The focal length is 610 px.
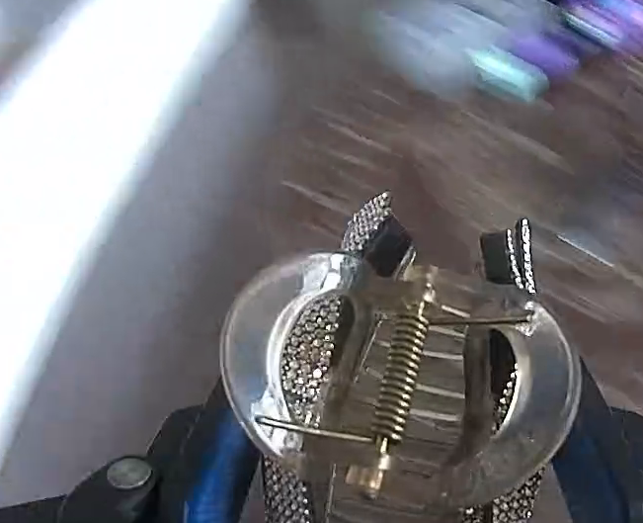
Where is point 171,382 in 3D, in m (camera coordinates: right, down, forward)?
(-0.073, 0.059, 0.285)

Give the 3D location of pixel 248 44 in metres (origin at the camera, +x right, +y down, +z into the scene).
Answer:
(-0.059, -0.163, 0.442)

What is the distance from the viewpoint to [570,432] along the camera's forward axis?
86mm

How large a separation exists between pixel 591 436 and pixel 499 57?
0.938 ft

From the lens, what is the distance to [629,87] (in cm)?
31.1

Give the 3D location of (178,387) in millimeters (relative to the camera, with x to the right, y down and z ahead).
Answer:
(-69, 60, 283)

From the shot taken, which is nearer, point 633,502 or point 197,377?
point 633,502

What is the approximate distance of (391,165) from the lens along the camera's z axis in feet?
1.07

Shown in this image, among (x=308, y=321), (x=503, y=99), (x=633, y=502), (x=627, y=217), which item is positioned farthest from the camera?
(x=503, y=99)

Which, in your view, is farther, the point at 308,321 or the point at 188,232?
the point at 188,232

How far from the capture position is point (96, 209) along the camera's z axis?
0.38 m

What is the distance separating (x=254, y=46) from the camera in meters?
0.44

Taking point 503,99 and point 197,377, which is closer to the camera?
point 197,377

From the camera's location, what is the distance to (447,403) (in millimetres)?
89

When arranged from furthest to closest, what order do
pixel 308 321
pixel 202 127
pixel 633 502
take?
pixel 202 127 > pixel 308 321 > pixel 633 502

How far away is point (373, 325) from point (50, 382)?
0.27 m

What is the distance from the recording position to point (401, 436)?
8.7 centimetres

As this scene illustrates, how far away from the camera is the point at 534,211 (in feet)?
0.92

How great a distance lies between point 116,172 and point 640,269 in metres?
0.32

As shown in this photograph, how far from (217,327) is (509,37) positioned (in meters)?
0.23

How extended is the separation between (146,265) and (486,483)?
0.28 metres

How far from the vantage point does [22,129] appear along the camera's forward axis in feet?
1.02

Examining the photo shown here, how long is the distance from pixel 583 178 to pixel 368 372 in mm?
235
